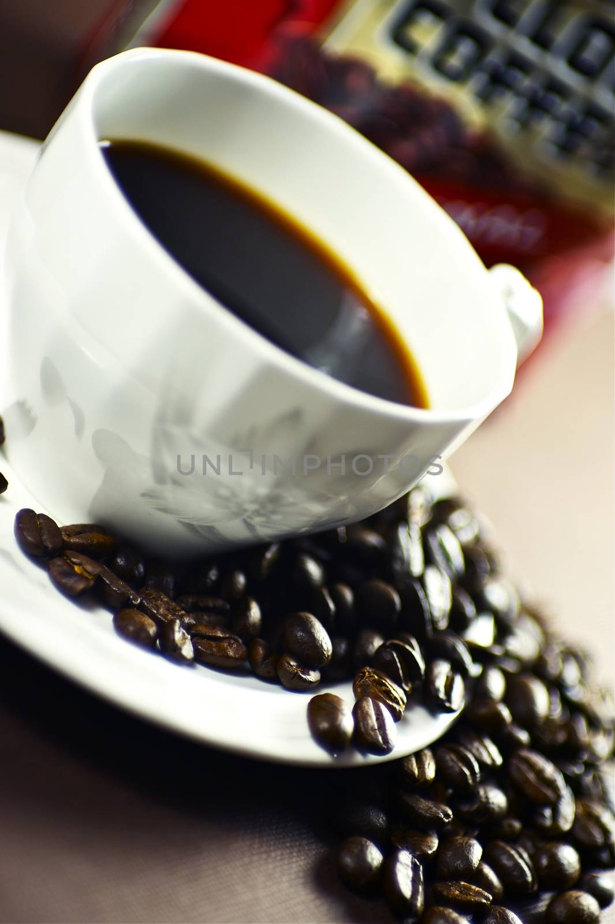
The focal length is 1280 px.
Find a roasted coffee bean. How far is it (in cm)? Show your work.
Location: (403, 883)
Edges: (397, 849), (410, 917)
Size in pixels = sqrt((410 - 397)**2 + (917 - 849)**2) = 69 px
Actual size ~ 1.0 cm
Depth = focal length * actual size / size in pixels = 1280 * 1.0 / 69 = 18.6 cm
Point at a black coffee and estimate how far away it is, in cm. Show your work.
Location: (265, 269)
Edges: (101, 144), (425, 402)
Size in pixels = sqrt((425 - 101)**2 + (402 - 144)**2) = 414 px
Actual size ~ 7.4 cm
Depth = focal length * actual size / size in pixels = 1280 * 7.4 / 414 = 22.9 cm
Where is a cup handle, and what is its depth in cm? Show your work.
Location: (520, 307)
Edges: (505, 263), (533, 349)
Size in pixels = sqrt((533 - 505)**2 + (349 - 263)**2) = 90 px
Actual size ~ 1.7 cm
Depth = focal length * actual size / size in pixels = 1280 * 1.7 / 90 = 24.2 cm
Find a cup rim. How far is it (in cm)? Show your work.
Location: (215, 306)
Edges: (108, 58), (455, 420)
Size in pixels = sqrt((455 - 108)**2 + (420 - 58)**2) = 501 px
Actual size ~ 7.3 cm
Depth = focal length * actual size / size in pixels = 1280 * 7.3 / 501 = 18.7 cm
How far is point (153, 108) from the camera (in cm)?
22.1
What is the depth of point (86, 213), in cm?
18.1
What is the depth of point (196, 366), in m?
0.178
